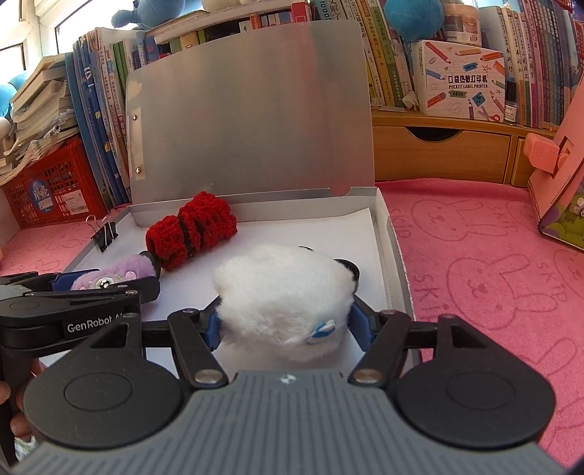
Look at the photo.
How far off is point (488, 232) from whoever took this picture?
Around 22.4 cm.
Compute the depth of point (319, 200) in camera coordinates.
Around 26.3 cm.
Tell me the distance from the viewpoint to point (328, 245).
Point (328, 245) sits about 23.4 cm away.
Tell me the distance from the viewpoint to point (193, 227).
I'd estimate 23.3 cm.
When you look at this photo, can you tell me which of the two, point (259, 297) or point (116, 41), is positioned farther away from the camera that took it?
Point (116, 41), by depth.
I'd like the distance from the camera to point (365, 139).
About 26.0 cm from the camera.
